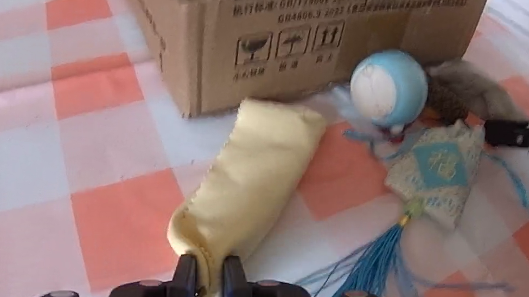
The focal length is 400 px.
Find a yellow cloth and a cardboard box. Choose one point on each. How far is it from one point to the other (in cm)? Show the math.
Yellow cloth: pixel (253, 178), depth ≈ 18.4 cm
Cardboard box: pixel (229, 36), depth ≈ 19.1 cm
Difference across the image ≈ 7.0 cm
Depth difference = 19.1 - 18.4 = 0.7 cm
Total distance = √(difference across the image² + depth difference²) = √(7.0² + 0.7²) = 7.0 cm
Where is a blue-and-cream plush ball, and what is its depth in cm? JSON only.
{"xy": [388, 84], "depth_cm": 20.6}
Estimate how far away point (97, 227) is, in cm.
18.7
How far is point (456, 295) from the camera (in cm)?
16.3
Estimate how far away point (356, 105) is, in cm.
24.7
